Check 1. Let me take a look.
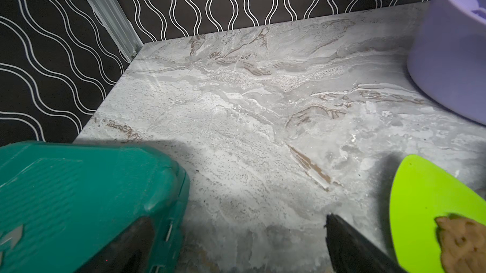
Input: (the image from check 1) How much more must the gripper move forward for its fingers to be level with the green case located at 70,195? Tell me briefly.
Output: 2.7 centimeters.
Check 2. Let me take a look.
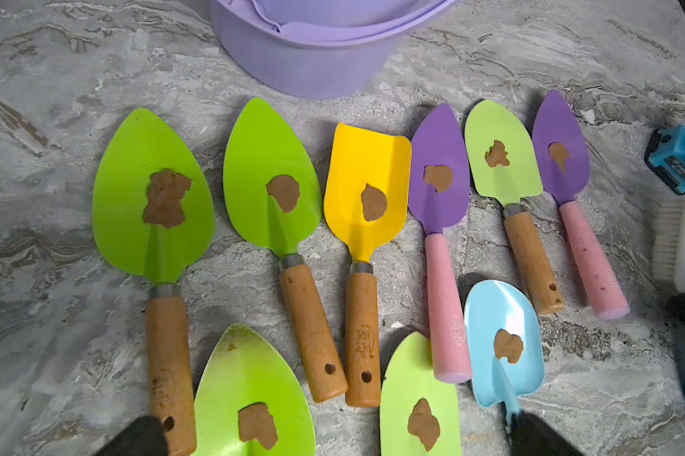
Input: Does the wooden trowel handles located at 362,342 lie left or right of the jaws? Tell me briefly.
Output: It's right for the wooden trowel handles located at 362,342.
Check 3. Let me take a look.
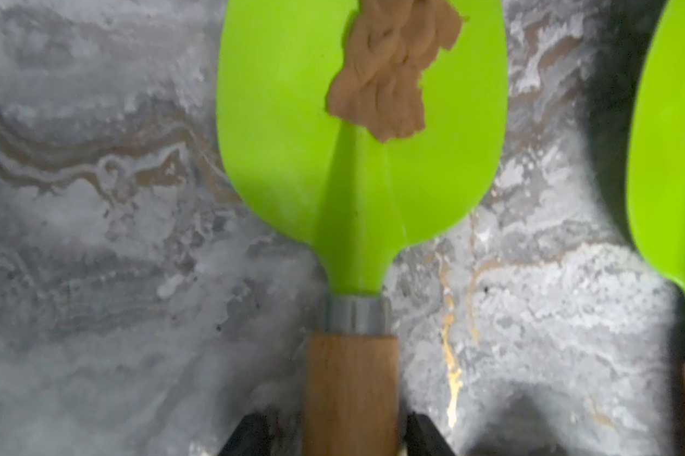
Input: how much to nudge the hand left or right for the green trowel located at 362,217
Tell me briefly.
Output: 0.5 centimeters right.
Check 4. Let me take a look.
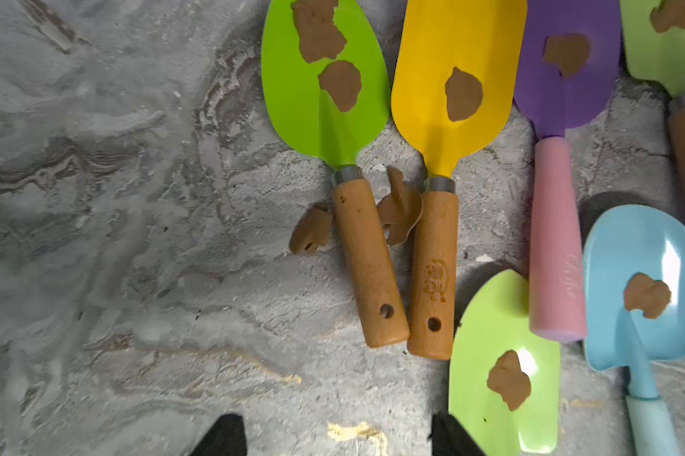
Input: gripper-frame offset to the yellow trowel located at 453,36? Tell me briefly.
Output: 6.4 centimeters right, 8.7 centimeters up and 16.9 centimeters forward, relative to the hand.
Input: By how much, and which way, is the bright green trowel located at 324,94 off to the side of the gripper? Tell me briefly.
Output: Roughly 1.0 centimeters left for the bright green trowel located at 324,94.
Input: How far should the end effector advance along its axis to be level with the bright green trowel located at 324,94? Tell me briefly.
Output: About 16.0 centimeters along the axis.
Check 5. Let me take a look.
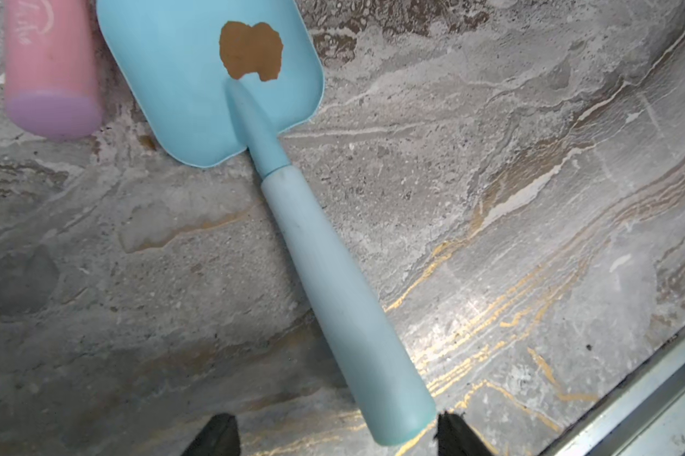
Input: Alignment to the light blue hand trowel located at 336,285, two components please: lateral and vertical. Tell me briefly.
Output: Correction is 0.2 centimeters left and 1.1 centimeters up.
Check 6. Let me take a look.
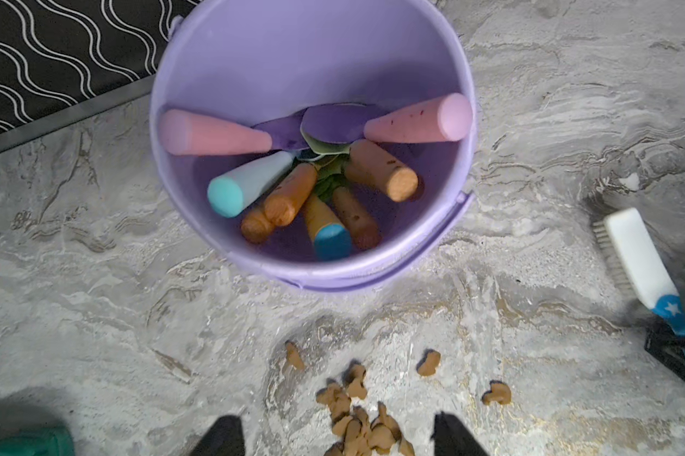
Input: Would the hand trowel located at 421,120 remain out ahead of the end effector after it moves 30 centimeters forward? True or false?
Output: False
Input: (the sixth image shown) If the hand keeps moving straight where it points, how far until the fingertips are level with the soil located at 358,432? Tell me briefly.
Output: 16.6 centimeters.
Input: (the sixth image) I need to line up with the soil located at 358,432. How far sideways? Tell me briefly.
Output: 1.6 centimeters right to line up with the soil located at 358,432.
